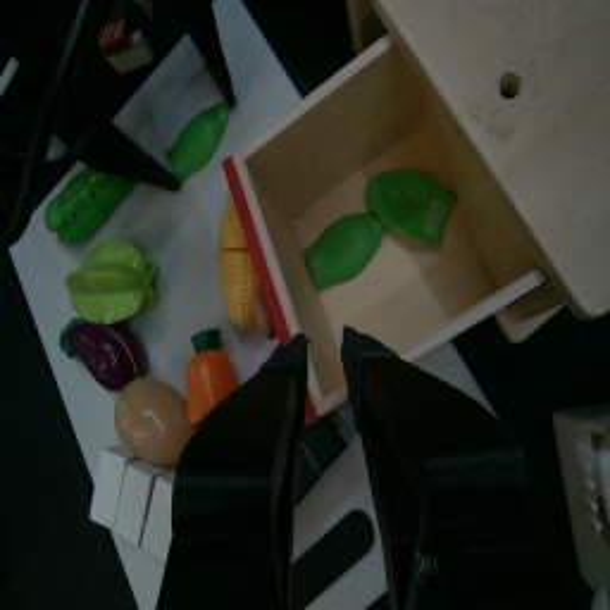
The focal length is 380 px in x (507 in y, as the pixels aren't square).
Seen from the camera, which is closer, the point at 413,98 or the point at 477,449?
the point at 477,449

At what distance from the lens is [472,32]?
0.16 m

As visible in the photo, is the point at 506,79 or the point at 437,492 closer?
the point at 437,492

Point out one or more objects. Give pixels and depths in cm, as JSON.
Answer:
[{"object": "open light wooden drawer", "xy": [453, 299], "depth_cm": 25.0}]

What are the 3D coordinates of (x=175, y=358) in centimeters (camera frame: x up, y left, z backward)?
(-3.3, 10.6, -30.1)

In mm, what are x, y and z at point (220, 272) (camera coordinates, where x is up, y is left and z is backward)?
(16, 61, -264)

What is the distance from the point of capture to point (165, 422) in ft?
0.86

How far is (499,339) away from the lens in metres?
0.25

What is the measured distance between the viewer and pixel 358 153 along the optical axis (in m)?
0.25

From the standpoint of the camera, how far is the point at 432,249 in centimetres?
25.7

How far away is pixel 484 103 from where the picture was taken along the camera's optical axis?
0.16m

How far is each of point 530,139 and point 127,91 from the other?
33.2cm

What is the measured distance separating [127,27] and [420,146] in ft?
0.83

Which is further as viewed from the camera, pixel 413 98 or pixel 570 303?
pixel 413 98

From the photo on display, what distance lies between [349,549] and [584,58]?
24.2 centimetres

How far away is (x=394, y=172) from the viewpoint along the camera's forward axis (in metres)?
0.26

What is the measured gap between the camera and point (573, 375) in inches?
9.29

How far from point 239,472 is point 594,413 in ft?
0.74
